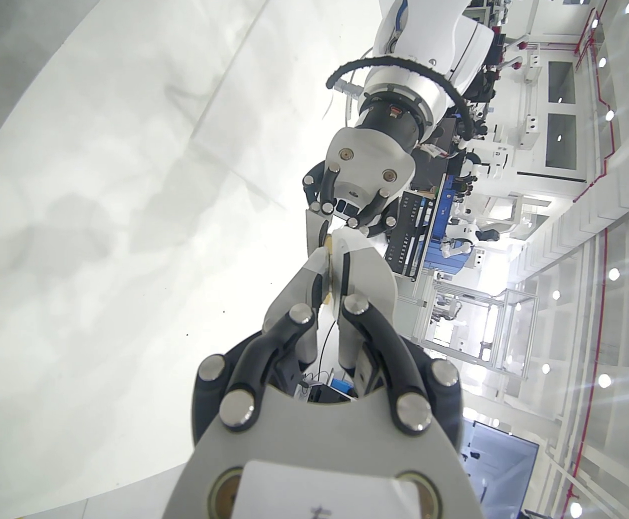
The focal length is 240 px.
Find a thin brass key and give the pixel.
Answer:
(327, 289)

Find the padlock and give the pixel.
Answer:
[328, 243]

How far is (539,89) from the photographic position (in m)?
4.53

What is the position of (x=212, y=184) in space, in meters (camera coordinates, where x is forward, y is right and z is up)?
(0.285, -0.122, 0.091)

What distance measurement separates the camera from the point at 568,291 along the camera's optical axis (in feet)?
12.99

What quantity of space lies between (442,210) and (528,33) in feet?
16.86

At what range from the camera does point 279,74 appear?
0.32m

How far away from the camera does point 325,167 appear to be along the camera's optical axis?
7.32 inches

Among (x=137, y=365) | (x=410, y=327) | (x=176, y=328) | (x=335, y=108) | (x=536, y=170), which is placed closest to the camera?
(x=137, y=365)

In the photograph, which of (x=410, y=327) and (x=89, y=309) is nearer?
(x=89, y=309)

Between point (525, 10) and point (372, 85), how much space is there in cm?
709.0

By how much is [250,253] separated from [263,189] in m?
0.10

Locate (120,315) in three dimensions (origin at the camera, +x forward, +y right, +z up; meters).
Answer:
(0.234, -0.195, -0.057)

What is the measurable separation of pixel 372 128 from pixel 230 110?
0.19 m

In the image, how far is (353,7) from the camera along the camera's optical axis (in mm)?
429

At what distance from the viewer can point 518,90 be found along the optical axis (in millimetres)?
4716

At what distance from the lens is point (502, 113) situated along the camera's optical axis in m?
4.85

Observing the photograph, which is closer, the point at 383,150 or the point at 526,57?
the point at 383,150

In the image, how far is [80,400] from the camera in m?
0.22
